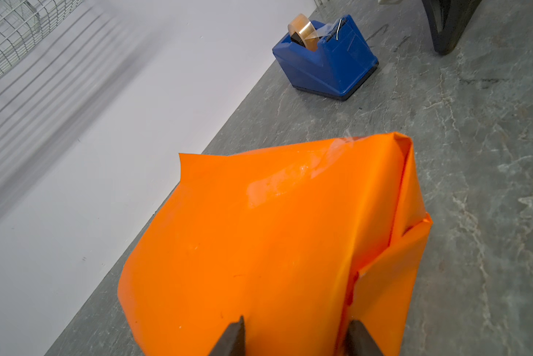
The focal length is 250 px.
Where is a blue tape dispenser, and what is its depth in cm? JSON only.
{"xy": [329, 71], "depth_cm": 29.2}
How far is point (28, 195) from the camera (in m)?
0.398
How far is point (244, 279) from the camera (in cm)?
11.8
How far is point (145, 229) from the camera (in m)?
0.474
